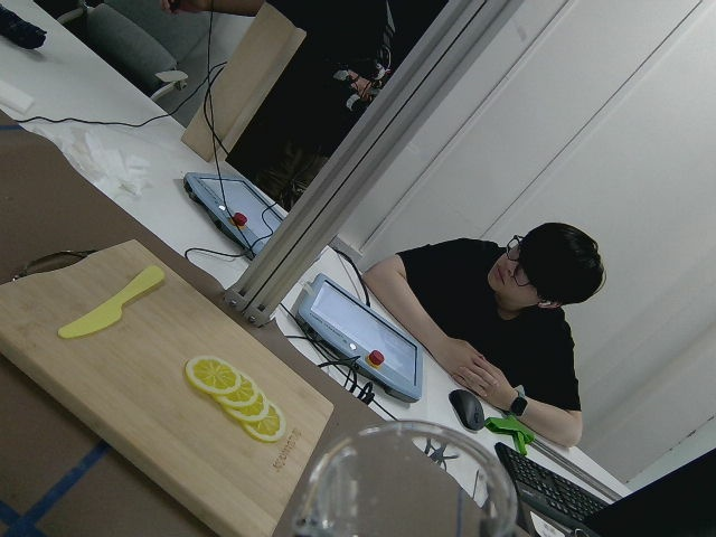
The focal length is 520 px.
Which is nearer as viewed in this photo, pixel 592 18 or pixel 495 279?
pixel 495 279

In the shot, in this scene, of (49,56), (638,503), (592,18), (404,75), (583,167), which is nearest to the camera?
(404,75)

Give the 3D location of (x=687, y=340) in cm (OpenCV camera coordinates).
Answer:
(140.2, 31.6, 220.6)

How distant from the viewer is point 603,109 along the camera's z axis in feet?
7.476

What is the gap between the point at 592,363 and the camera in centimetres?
261.6

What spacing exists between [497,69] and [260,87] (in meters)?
1.433

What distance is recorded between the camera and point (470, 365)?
4.091 feet

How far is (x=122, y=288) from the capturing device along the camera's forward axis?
0.564 m

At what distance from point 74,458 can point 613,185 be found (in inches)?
96.90

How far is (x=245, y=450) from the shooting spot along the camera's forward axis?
1.648 ft

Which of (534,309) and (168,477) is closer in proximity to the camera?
(168,477)

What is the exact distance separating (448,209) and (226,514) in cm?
222.8

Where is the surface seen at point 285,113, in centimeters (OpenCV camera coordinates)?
(-22.0, -45.8, 154.7)

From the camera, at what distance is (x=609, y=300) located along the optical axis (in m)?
2.532

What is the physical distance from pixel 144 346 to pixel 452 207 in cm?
214.9

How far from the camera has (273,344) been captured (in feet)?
2.235

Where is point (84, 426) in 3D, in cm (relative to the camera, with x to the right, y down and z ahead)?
(-23.0, 13.4, 43.3)

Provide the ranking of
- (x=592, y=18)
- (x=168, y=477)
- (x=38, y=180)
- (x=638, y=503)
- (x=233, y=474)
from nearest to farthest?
(x=168, y=477) < (x=233, y=474) < (x=38, y=180) < (x=638, y=503) < (x=592, y=18)

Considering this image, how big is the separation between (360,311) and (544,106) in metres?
1.650

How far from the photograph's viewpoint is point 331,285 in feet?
3.756

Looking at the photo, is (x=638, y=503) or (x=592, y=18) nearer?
(x=638, y=503)

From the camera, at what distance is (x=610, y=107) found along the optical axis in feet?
7.441

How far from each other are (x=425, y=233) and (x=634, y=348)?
108.7cm
